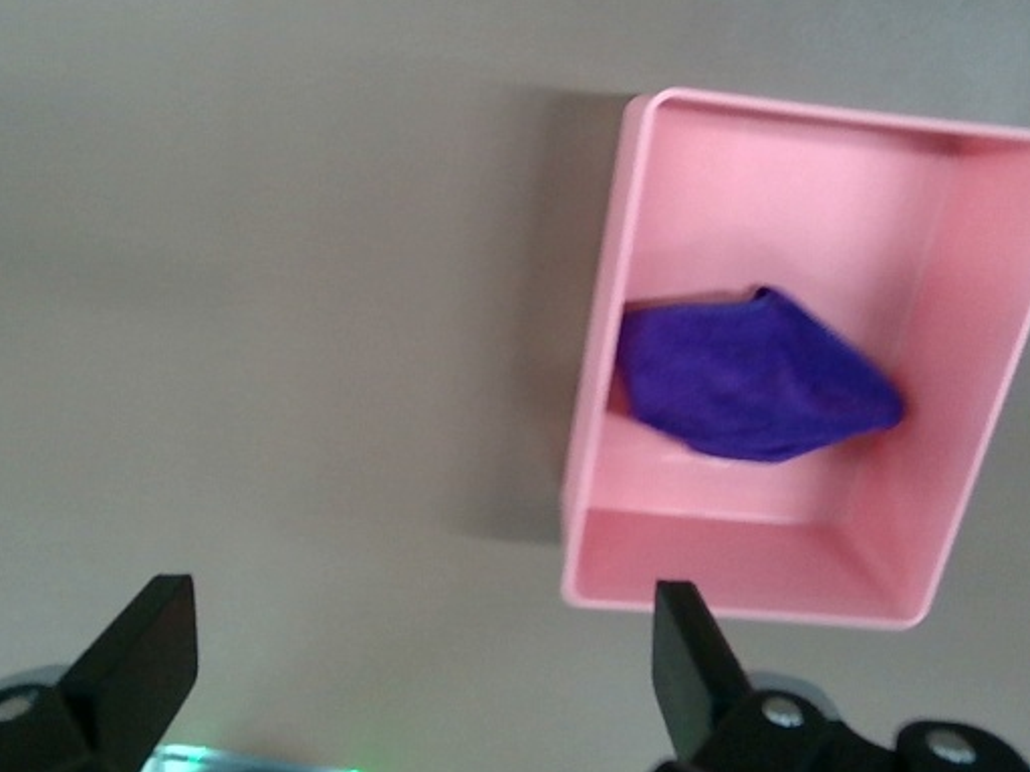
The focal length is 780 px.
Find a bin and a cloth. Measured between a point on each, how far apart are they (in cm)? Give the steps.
Bin: at (803, 543), depth ≈ 58.1 cm
Cloth: at (754, 375), depth ≈ 52.0 cm
Gap across the image ≈ 14.3 cm
Depth gap = 58.1 − 52.0 = 6.1 cm
Straight-line distance = √(gap across the image² + depth gap²) = √(14.3² + 6.1²) = 15.5 cm
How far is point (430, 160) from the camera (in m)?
0.50
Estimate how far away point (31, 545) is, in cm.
59.3
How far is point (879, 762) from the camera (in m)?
0.10
